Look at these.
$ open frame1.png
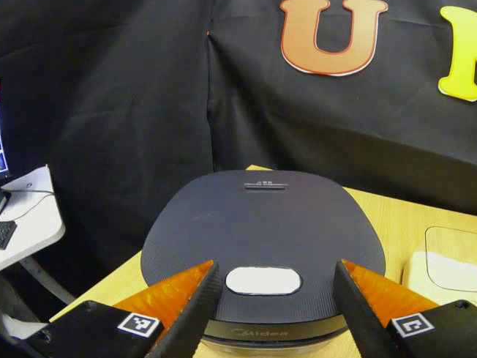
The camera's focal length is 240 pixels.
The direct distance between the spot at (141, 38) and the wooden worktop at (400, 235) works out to 97.6cm.
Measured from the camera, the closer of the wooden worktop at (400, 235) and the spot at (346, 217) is the spot at (346, 217).
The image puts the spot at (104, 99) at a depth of 63.1cm.
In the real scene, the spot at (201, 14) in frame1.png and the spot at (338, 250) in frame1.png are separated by 89.7cm, point to point.
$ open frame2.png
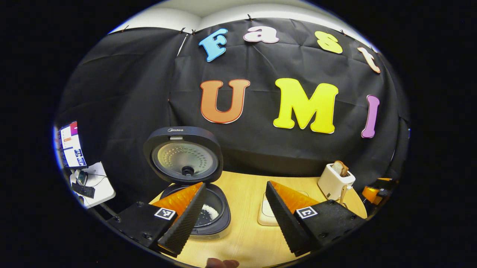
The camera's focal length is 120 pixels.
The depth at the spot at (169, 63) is 65.3cm.
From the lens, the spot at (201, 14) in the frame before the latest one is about 63.0cm away.
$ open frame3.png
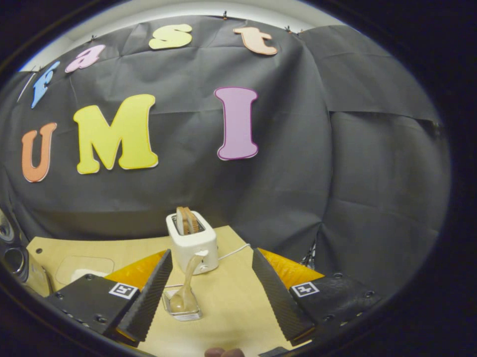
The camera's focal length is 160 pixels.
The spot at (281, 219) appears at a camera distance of 67.8cm.
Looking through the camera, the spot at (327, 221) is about 64.7cm away.
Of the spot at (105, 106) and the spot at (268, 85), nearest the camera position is the spot at (105, 106).
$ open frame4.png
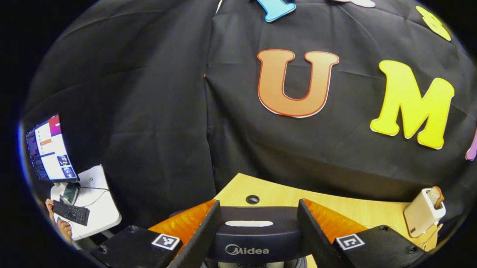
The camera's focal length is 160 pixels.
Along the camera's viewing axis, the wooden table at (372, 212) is 36.5cm out.
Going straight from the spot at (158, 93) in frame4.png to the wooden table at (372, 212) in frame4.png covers 107.9cm.
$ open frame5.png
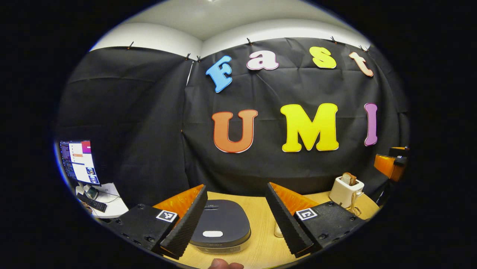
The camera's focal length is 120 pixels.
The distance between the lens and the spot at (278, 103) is 60.2cm.
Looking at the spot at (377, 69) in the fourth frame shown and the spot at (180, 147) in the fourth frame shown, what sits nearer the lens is the spot at (377, 69) in the fourth frame shown.
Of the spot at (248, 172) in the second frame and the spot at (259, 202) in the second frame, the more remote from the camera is the spot at (248, 172) in the second frame.
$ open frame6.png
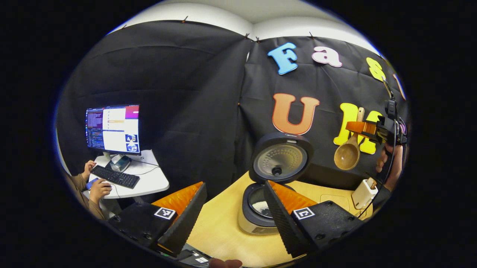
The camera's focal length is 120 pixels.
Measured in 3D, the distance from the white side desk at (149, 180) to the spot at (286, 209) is 59.4cm.
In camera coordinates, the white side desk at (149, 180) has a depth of 40.7cm.
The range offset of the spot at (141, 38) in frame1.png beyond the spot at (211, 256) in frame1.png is 42.4cm.
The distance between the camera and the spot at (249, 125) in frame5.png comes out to 68.3cm.
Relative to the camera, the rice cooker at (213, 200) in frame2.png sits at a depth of 32.4cm.
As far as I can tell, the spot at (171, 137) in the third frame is 49.7cm from the camera.
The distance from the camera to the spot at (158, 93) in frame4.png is 63.8cm.
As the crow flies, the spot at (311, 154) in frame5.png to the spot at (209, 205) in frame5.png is 55.2cm.
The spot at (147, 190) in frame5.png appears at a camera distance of 59.7cm.
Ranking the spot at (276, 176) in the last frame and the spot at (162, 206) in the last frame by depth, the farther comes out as the spot at (276, 176) in the last frame.
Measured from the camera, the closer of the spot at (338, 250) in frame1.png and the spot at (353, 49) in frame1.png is the spot at (338, 250) in frame1.png.
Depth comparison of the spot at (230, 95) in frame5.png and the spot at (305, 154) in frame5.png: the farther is the spot at (230, 95) in frame5.png.
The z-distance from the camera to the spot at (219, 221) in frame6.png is 32.9cm.
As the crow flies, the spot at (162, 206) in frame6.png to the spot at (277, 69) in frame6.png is 100.9cm.
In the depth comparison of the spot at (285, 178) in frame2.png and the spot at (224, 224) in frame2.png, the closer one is the spot at (224, 224) in frame2.png.
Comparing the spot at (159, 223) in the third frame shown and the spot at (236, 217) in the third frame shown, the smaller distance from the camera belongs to the spot at (159, 223) in the third frame shown.
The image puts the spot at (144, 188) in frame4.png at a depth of 71.0cm.
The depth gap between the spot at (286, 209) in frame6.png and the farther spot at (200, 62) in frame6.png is 59.9cm.
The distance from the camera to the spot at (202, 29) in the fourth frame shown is 62.7cm.
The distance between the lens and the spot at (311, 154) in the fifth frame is 53.0cm.
